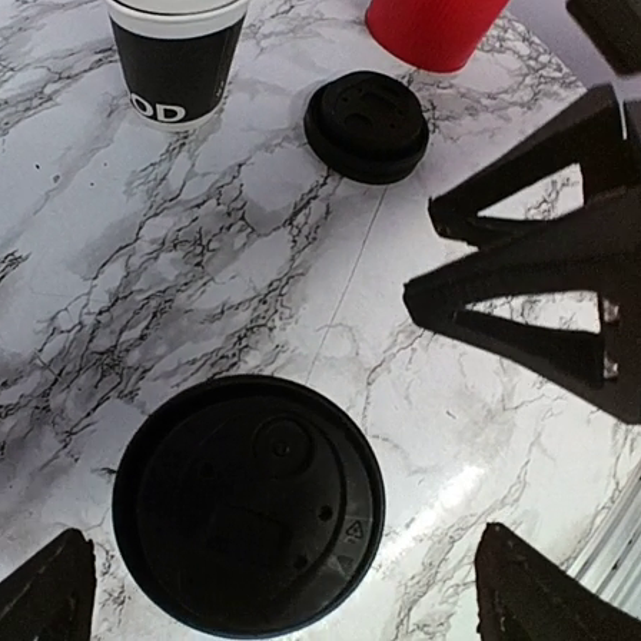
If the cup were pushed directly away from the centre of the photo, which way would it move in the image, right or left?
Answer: left
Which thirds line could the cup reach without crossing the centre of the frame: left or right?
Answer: left
